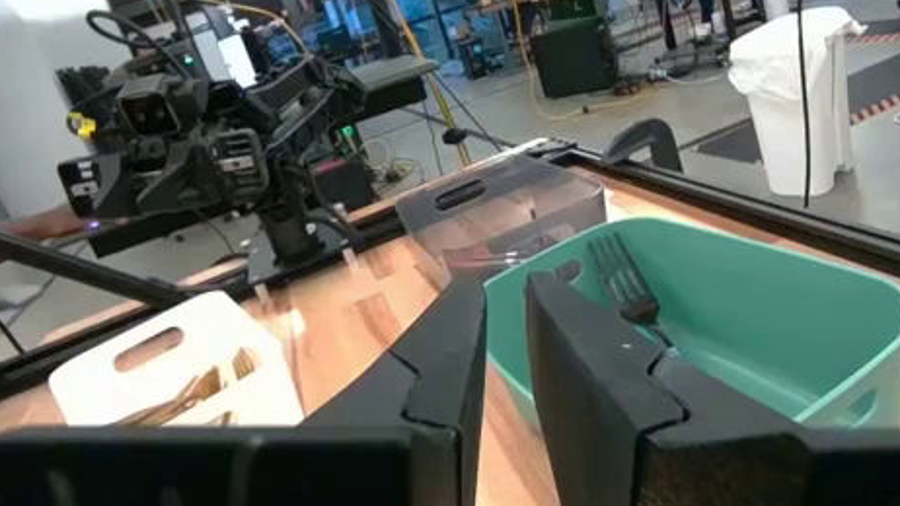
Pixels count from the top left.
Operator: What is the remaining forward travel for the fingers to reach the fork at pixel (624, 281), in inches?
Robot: 10.9 inches.
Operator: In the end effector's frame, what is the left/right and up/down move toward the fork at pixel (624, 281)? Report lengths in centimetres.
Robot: Right by 10.3 centimetres, down by 15.0 centimetres.
